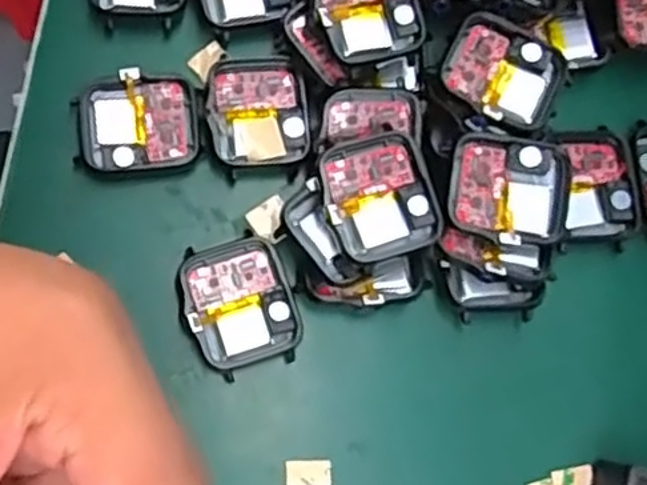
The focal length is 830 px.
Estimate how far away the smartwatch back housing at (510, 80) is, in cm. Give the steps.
Edge pixels: (446, 52), (551, 110)
True size: about 4.4 cm
Size in pixels = sqrt((551 - 446)^2 + (110 - 52)^2) = 120 px
Depth = focal length * true size / size in pixels = 830 * 4.4 / 120 = 30.4 cm
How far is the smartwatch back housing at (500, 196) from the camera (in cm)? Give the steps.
Edge pixels: (447, 191), (568, 191)
True size: about 4.2 cm
Size in pixels = 568 - 447 = 121 px
Depth = focal length * true size / size in pixels = 830 * 4.2 / 121 = 28.8 cm
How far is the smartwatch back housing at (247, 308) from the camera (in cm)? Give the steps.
Edge pixels: (189, 253), (232, 381)
True size: about 4.9 cm
Size in pixels = sqrt((232 - 189)^2 + (381 - 253)^2) = 135 px
Depth = focal length * true size / size in pixels = 830 * 4.9 / 135 = 30.1 cm
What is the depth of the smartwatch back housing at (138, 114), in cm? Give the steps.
Edge pixels: (77, 120), (198, 120)
True size: about 4.5 cm
Size in pixels = 198 - 77 = 121 px
Depth = focal length * true size / size in pixels = 830 * 4.5 / 121 = 30.9 cm
